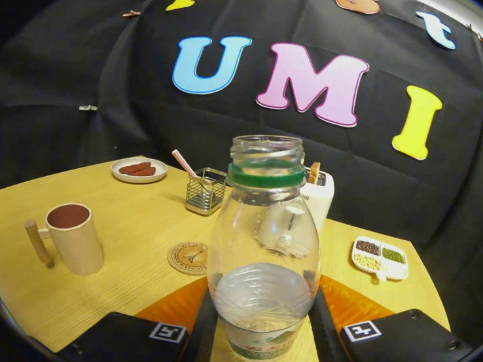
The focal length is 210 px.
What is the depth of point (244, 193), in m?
0.09
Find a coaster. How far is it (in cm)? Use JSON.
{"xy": [188, 253], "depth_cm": 33.6}
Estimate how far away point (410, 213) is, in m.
0.67
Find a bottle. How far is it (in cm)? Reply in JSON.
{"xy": [263, 263], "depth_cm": 9.2}
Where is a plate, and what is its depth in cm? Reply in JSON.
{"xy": [120, 163], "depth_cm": 65.4}
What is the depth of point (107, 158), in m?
0.96
